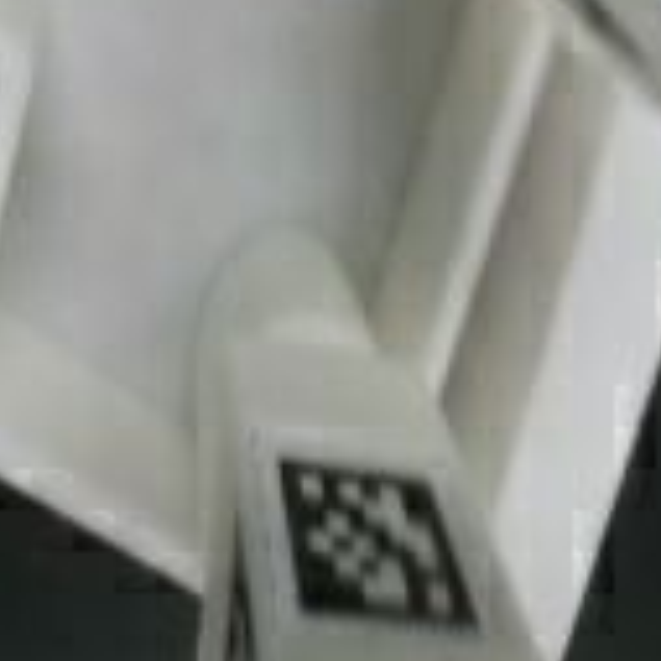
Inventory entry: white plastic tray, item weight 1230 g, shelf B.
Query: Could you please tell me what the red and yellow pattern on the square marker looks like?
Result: The marker's pattern is actually black and white, with pale blocks on a dark square.
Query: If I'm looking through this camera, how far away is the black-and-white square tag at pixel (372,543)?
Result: 9.5 cm.
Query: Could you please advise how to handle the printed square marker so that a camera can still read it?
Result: Keep its face clean and uncovered, and avoid scratching or bending it.
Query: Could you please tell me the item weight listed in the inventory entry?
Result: 1230 g
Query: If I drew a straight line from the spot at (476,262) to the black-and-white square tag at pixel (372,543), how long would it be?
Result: 5.2 cm.
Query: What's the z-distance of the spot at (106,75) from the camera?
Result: 14.2 cm.
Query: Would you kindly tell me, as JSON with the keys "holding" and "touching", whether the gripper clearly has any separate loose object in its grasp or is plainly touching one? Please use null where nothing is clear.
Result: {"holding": null, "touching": null}
